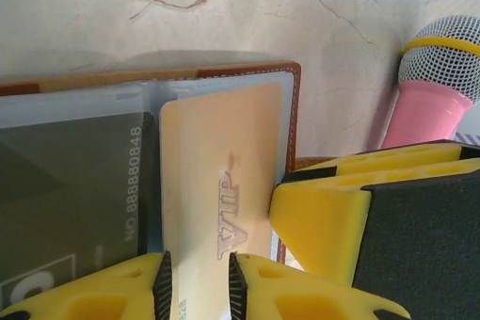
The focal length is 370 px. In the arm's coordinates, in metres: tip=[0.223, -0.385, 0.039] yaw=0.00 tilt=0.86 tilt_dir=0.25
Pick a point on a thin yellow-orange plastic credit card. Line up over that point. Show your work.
Thin yellow-orange plastic credit card: pixel (217, 169)
Spot straight below the gripper: (180, 261)
Error right in the picture ≈ 0.015 m
Error up in the picture ≈ 0.021 m
Picture right, in the arm's axes = (cos(yaw), sin(yaw)) = (cos(0.00), sin(0.00)) = (1.000, 0.000)
Picture up, in the arm's axes = (-sin(yaw), cos(yaw)) = (0.000, 1.000)
Move = error right × picture right + error up × picture up = 0.015 × (1.000, 0.000) + 0.021 × (0.000, 1.000) = (0.015, 0.021) m
Goal = tip + move = (0.223, -0.385) + (0.015, 0.021) = (0.238, -0.364) m
Distance to move = √(0.015² + 0.021²) = 0.026 m
Lined up already (within 0.02 m)? 0.026 ≥ 0.02, so no
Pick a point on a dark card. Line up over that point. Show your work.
Dark card: pixel (24, 208)
Spot straight below the gripper: (180, 261)
Error right in the picture ≈ -0.037 m
Error up in the picture ≈ 0.029 m
Picture right, in the arm's axes = (cos(yaw), sin(yaw)) = (cos(0.00), sin(0.00)) = (1.000, 0.000)
Picture up, in the arm's axes = (-sin(yaw), cos(yaw)) = (0.000, 1.000)
Move = error right × picture right + error up × picture up = -0.037 × (1.000, 0.000) + 0.029 × (0.000, 1.000) = (-0.037, 0.029) m
Goal = tip + move = (0.223, -0.385) + (-0.037, 0.029) = (0.186, -0.356) m
Distance to move = √((-0.037)² + 0.029²) = 0.047 m
Lined up already (within 0.02 m)? 0.047 ≥ 0.02, so no
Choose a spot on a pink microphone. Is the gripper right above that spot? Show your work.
Pink microphone: pixel (434, 94)
Spot straight below the gripper: (180, 261)
Error right in the picture ≈ 0.177 m
Error up in the picture ≈ 0.024 m
Picture right, in the arm's axes = (cos(yaw), sin(yaw)) = (cos(0.00), sin(0.00)) = (1.000, 0.000)
Picture up, in the arm's axes = (-sin(yaw), cos(yaw)) = (0.000, 1.000)
Move = error right × picture right + error up × picture up = 0.177 × (1.000, 0.000) + 0.024 × (0.000, 1.000) = (0.177, 0.024) m
Goal = tip + move = (0.223, -0.385) + (0.177, 0.024) = (0.400, -0.361) m
Distance to move = √(0.177² + 0.024²) = 0.179 m
Lined up (within 0.02 m)? 0.179 ≥ 0.02, so no
